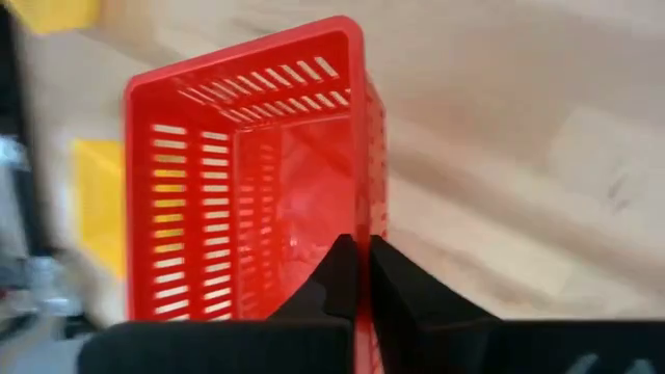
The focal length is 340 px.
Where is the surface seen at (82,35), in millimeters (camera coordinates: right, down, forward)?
(-314, -192, 414)

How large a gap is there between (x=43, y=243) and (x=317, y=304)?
799 mm

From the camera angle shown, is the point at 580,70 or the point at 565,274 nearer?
the point at 580,70

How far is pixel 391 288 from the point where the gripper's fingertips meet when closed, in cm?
3.6

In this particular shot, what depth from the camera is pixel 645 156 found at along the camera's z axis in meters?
0.201

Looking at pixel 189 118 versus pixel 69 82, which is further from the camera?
pixel 69 82

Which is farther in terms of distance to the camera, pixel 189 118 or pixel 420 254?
pixel 420 254

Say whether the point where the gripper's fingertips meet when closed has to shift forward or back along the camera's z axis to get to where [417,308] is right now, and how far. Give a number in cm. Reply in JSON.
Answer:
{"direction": "back", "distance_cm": 4.8}

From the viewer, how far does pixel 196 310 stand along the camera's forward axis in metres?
0.171

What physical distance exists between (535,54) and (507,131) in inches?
1.97

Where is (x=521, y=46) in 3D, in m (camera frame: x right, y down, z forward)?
(0.119, -0.092, 0.213)

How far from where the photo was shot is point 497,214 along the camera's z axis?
250mm

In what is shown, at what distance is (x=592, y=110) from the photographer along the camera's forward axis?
0.206m

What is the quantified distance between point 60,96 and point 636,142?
647 millimetres

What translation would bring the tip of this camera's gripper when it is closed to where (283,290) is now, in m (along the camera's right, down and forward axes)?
(-0.039, 0.036, 0.076)

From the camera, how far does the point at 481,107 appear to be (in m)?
0.234

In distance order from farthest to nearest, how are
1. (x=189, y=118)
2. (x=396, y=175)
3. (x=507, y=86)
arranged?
(x=396, y=175) > (x=507, y=86) > (x=189, y=118)

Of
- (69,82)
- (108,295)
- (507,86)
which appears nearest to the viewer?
(507,86)

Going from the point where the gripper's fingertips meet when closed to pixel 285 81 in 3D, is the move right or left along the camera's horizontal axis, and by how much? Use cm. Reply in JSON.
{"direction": "left", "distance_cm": 3.1}

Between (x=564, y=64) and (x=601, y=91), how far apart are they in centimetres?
2.7

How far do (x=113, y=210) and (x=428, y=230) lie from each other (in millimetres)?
410

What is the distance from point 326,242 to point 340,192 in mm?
27

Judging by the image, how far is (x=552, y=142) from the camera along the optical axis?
0.220m

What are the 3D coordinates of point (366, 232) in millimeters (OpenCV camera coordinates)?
(9, 12, 97)

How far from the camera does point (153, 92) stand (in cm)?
15.0

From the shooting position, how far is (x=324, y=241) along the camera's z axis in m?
0.178

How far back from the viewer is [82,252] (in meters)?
0.595
